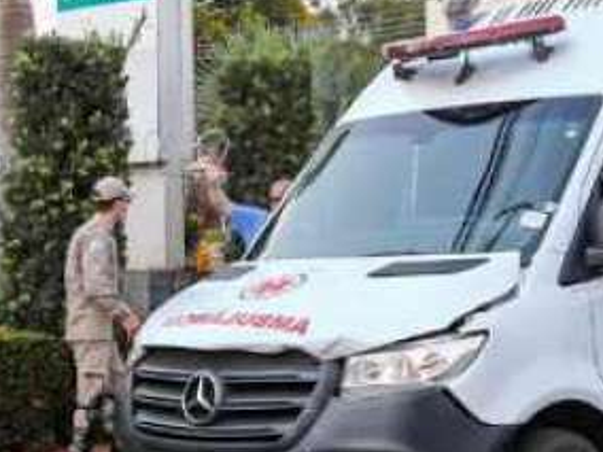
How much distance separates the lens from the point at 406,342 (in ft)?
20.3

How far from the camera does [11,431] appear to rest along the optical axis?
419 inches

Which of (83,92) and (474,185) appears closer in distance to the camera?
(474,185)

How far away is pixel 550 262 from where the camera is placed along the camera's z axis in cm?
663

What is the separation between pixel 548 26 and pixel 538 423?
191 centimetres

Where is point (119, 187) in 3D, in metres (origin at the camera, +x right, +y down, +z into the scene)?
(-1.03, -0.22, 9.03)

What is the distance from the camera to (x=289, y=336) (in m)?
6.29

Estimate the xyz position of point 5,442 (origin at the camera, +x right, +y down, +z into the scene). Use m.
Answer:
(-1.98, 1.45, 10.61)

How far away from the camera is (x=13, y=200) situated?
1153cm

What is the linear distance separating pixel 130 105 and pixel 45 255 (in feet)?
4.18

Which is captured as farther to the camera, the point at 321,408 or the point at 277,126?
the point at 277,126

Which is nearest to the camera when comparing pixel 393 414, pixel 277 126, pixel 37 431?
pixel 393 414

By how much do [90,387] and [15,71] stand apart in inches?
126

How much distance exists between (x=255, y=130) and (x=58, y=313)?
9.04ft

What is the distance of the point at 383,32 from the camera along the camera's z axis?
4263cm

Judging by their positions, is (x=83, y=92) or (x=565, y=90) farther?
(x=83, y=92)

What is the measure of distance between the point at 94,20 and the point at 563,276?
6040mm

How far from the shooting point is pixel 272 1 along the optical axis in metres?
42.0

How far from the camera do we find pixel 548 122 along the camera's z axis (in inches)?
282

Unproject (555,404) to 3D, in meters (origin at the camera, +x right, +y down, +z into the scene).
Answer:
(1.01, 0.71, 6.51)

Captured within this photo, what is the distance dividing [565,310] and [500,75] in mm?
1415

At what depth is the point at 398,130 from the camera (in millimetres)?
7681

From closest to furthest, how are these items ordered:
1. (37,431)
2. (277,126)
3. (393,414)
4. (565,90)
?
(393,414), (565,90), (37,431), (277,126)
